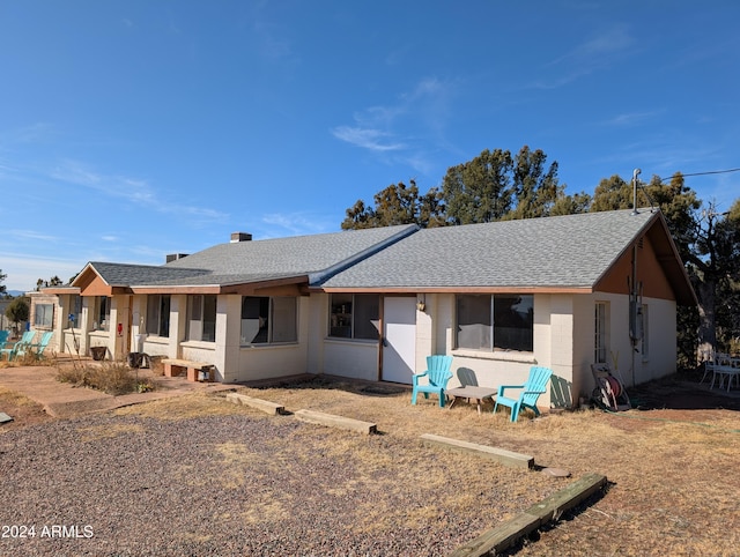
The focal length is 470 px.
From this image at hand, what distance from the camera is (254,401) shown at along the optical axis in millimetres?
9133

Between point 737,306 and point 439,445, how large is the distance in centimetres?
2018

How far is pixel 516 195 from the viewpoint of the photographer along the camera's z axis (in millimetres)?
31016

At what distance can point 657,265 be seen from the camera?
46.1 feet

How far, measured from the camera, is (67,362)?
15.2 meters

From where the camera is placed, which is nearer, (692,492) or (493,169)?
(692,492)

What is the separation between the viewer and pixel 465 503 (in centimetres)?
466

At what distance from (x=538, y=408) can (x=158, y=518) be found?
7.24 meters

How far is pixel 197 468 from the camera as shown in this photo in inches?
223

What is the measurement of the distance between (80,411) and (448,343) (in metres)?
7.53

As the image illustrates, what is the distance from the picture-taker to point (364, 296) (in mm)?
12891

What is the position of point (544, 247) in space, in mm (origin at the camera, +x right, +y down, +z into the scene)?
(4231, -745, 11375)

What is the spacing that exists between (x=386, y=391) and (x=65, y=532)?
788 centimetres

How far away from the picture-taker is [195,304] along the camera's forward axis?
13344 mm

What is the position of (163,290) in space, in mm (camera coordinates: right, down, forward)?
(-5701, 335, 12922)

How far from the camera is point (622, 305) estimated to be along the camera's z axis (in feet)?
38.1

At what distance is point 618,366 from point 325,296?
767 centimetres

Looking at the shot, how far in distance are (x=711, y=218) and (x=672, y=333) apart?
7073 millimetres

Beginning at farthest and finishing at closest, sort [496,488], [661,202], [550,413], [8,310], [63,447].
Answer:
[8,310]
[661,202]
[550,413]
[63,447]
[496,488]

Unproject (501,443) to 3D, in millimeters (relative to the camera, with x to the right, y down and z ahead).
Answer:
(1995, 2505, 7113)

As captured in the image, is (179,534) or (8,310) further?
(8,310)

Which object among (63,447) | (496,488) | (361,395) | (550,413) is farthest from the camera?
(361,395)

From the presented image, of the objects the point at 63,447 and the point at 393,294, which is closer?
the point at 63,447
